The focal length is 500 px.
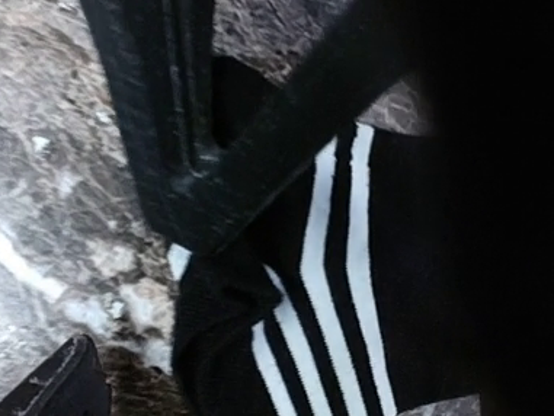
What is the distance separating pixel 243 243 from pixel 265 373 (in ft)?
0.106

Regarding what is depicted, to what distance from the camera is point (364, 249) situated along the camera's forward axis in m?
0.125

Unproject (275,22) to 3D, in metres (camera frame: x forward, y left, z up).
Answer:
(0.125, 0.000, 0.049)

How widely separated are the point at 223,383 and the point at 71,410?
0.161 feet

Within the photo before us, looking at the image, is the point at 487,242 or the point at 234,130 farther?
the point at 487,242

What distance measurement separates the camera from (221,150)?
8.7 centimetres

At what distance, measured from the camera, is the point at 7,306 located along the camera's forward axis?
10.1cm

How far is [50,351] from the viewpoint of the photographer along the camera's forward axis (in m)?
0.103

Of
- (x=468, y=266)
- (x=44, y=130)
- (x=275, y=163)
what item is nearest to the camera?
(x=275, y=163)

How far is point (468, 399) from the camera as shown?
0.431 feet

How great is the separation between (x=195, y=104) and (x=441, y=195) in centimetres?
8.1

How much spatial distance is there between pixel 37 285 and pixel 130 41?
6.4 centimetres

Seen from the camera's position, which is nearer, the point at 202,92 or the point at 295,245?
the point at 202,92

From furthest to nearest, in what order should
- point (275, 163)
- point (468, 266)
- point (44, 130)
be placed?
point (468, 266) > point (44, 130) > point (275, 163)

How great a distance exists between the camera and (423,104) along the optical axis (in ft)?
0.442

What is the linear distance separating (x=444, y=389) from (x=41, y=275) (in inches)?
4.29

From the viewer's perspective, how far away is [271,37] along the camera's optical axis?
0.124 meters

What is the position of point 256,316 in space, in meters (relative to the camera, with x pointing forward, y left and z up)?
(0.114, 0.005, -0.025)

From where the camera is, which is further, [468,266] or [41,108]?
[468,266]

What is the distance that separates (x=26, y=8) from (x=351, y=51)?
96mm

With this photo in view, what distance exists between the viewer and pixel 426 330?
0.128m

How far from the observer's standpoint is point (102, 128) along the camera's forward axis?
111 millimetres

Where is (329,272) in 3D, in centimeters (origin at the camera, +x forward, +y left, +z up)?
(12.2, -1.3, -1.6)
